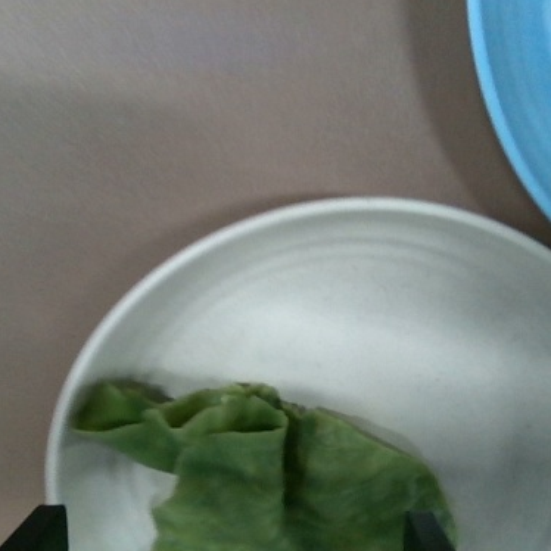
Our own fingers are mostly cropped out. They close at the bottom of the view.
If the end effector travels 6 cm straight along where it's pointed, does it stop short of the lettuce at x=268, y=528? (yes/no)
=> no
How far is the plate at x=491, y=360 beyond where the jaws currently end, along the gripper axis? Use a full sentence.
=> Along the gripper's pointing direction, the plate at x=491, y=360 lies ahead of the fingertips by 3.0 cm.
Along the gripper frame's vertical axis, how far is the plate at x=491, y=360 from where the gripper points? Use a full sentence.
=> In the end effector's frame, the vertical correction needed to align with the plate at x=491, y=360 is 4.7 cm up.
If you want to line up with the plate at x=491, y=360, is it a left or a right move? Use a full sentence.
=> Relative to my fingers, the plate at x=491, y=360 is on my right.
